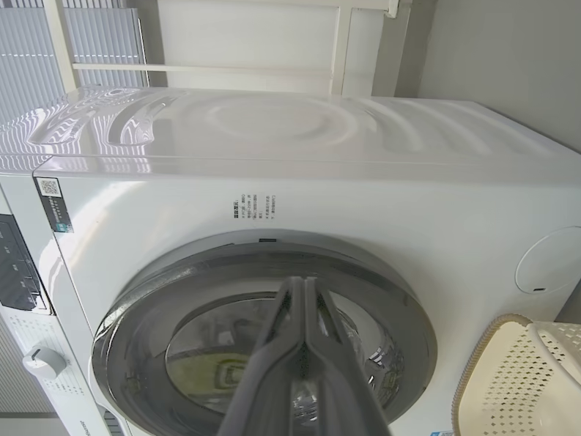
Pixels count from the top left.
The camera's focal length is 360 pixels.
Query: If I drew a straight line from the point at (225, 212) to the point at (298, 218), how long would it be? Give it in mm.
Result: Roughly 80 mm in a straight line.
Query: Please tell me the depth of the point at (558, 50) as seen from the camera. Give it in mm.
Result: It's roughly 542 mm from the lens.
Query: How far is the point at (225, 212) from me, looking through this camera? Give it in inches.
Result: Estimated at 15.2 in.
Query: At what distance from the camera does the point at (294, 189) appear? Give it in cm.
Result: Approximately 37.5 cm.
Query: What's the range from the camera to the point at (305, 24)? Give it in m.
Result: I'd say 1.063 m.
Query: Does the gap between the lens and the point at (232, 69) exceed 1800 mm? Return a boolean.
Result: false
